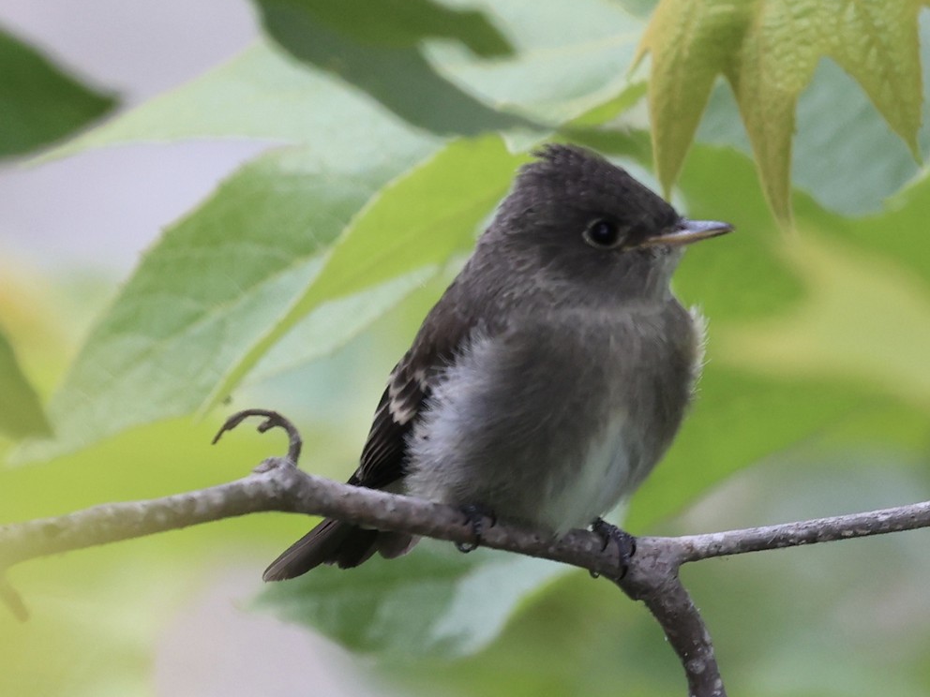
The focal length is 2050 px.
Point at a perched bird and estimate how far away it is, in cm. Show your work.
Pixel: (538, 364)
Endpoints: (275, 580), (666, 202)
Apparent size = √((666 - 275)² + (580 - 202)²) = 544 px
Real size ≈ 12.7 cm
Depth = focal length × real size / apparent size = 2050 × 12.7 / 544 = 47.9 cm
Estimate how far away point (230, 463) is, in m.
0.452
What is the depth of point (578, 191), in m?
0.504
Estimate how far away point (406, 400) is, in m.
0.489
